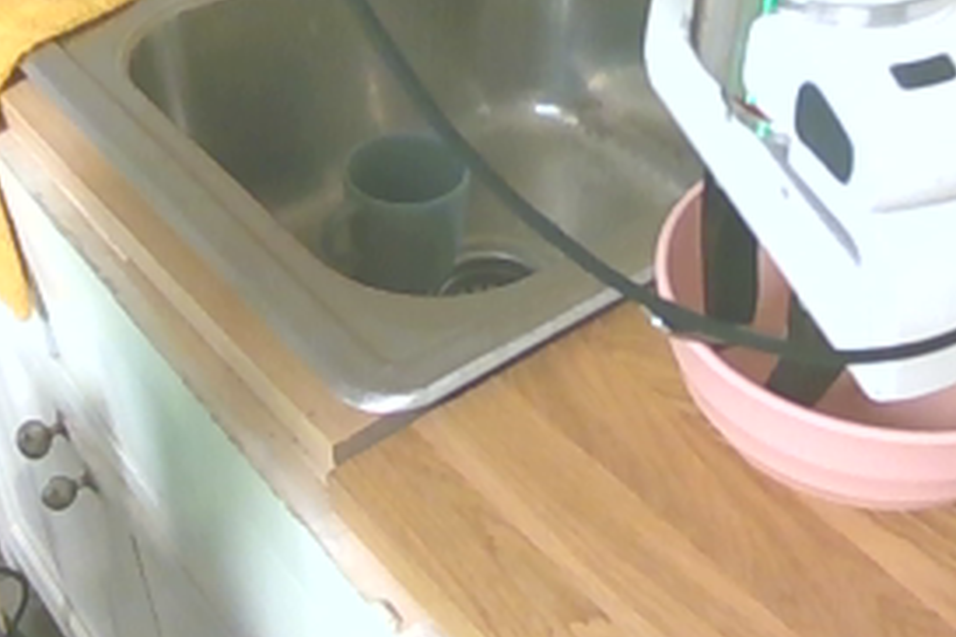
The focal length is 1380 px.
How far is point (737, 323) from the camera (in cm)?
59.7
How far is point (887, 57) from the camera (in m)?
0.416
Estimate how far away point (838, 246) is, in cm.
44.9
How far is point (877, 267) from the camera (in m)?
0.413
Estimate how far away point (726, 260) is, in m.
0.569
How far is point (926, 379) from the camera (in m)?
0.438
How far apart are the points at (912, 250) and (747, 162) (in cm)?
10.2
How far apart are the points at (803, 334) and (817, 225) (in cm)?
5.9
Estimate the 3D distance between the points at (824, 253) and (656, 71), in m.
0.140
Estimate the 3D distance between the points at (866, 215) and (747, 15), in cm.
7.2
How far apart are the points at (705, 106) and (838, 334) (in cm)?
11.2
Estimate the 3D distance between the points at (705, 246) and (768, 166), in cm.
9.6
